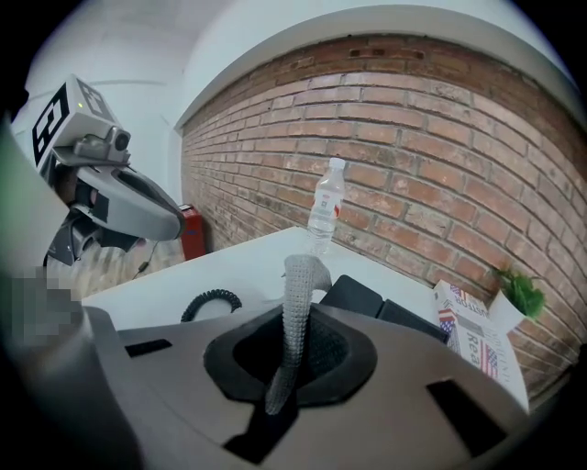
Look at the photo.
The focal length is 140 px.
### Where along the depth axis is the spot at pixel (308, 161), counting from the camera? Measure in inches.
About 16.7 in

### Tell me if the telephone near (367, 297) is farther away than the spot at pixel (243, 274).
Nope

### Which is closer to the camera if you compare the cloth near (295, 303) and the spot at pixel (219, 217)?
The cloth near (295, 303)

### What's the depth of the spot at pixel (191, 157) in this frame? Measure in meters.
About 1.195 m

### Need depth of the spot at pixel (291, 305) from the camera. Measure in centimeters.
About 8.2 cm

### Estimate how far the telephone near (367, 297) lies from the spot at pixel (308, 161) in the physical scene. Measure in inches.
About 17.0 in

